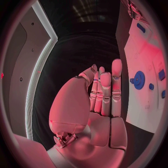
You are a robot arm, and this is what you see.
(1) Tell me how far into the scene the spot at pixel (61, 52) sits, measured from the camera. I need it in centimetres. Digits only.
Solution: 89.0
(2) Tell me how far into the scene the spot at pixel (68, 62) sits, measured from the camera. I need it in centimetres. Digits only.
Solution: 78.3
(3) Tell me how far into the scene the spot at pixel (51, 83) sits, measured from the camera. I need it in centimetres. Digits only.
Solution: 76.1
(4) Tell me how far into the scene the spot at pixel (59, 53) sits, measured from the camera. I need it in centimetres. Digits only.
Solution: 89.6
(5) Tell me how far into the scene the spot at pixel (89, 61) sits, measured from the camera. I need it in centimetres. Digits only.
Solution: 71.0
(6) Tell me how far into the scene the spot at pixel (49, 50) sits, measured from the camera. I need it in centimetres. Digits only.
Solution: 99.8
